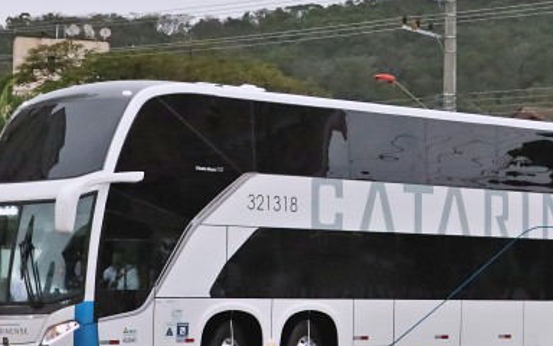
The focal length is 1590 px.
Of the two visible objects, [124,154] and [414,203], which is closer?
[124,154]

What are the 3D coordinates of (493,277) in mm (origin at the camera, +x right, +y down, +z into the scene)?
(3501, 1688, 25534)

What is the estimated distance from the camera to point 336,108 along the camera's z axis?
23.4 m

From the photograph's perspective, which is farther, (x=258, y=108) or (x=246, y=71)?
(x=246, y=71)

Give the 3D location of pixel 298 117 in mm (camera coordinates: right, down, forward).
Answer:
(323, -801, 22922)

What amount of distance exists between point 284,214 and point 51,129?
3.55 meters

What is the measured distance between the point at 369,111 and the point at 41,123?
5.16 metres

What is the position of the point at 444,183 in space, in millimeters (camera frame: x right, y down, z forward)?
(2626, 170, 24759)

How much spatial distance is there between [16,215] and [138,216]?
163 centimetres

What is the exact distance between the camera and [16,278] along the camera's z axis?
814 inches

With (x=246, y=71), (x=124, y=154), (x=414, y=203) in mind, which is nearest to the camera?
(x=124, y=154)

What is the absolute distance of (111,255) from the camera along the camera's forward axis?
2055 centimetres

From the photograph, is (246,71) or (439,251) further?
(246,71)

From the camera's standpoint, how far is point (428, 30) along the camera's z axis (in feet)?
140

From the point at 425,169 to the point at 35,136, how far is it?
20.9 feet

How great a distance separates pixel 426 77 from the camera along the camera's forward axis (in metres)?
76.9

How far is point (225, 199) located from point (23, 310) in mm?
3183

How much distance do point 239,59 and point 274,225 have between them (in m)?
48.5

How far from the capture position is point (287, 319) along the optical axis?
2261cm

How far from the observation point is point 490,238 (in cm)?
2541

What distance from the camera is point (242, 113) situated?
72.7ft

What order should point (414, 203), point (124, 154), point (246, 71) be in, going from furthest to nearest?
point (246, 71), point (414, 203), point (124, 154)

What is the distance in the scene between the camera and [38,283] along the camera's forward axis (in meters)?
20.5
